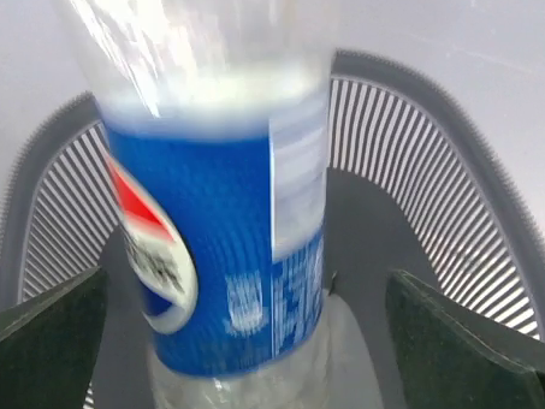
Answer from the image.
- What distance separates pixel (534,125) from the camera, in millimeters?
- 392 millimeters
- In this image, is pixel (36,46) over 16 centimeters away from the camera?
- yes
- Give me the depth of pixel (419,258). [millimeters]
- 315 millimeters
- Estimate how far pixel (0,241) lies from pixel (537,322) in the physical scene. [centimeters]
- 24.6 centimeters
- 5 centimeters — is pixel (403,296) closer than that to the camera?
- no
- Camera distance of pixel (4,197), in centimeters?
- 23.1 centimeters
